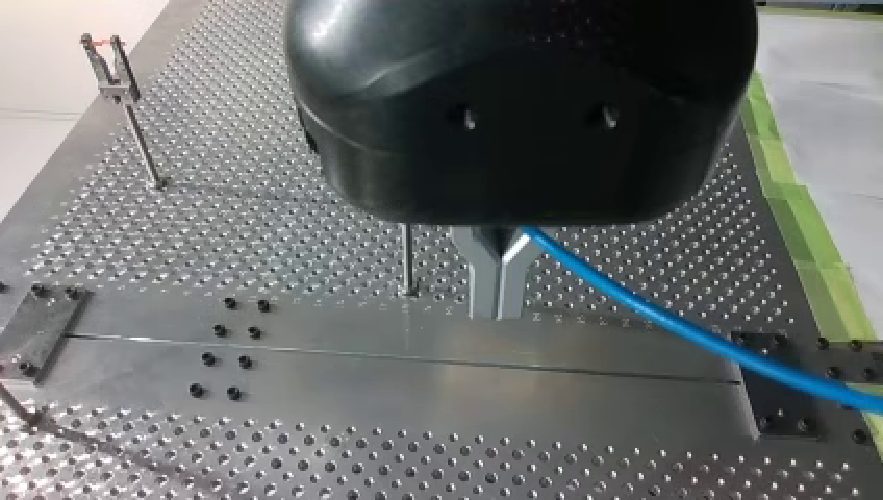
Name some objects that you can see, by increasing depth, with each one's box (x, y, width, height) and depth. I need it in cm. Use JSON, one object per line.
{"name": "flat metal plate", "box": [0, 285, 90, 98], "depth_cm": 53.3}
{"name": "flat metal plate", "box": [0, 0, 883, 500], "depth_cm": 55.3}
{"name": "metal post", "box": [400, 223, 17, 73], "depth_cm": 58.6}
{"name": "metal post", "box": [123, 104, 42, 86], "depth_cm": 66.9}

